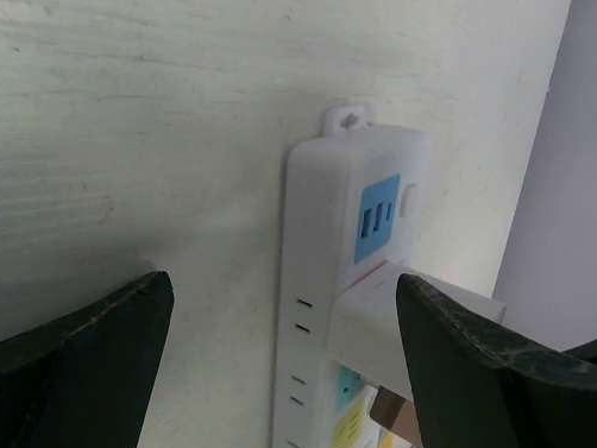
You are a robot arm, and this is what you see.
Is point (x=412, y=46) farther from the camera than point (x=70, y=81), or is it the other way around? Point (x=412, y=46).
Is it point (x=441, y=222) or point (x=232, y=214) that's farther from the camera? Point (x=441, y=222).
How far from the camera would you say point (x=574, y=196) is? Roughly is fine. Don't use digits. Sixty-three centimetres.
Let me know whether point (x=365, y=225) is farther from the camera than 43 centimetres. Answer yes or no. No.
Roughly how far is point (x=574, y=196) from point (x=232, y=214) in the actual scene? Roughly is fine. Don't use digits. Sixty-one centimetres.
